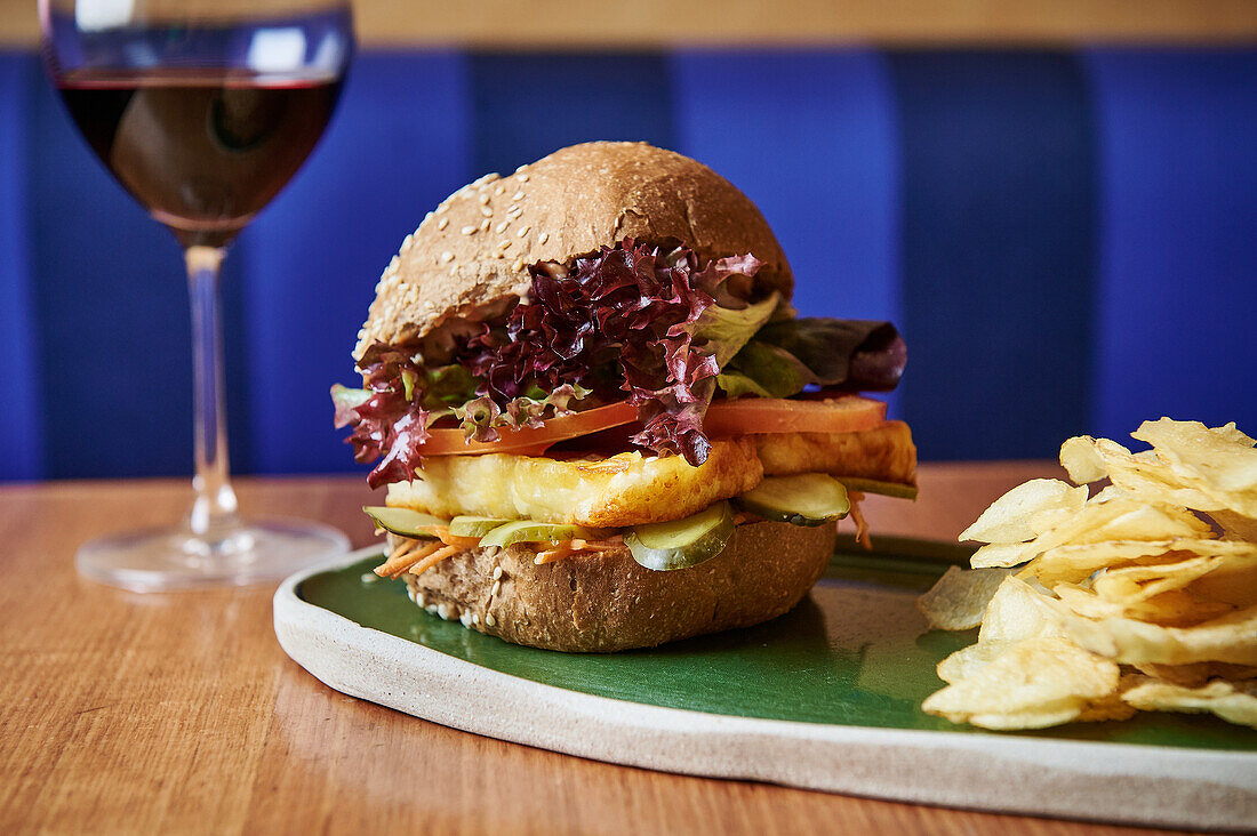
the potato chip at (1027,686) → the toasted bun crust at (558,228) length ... 6.3 inches.
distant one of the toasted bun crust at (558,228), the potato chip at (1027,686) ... The toasted bun crust.
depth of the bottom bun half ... 17.6 inches.
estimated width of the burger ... 4.8 inches.
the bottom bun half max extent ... 3.8 inches.
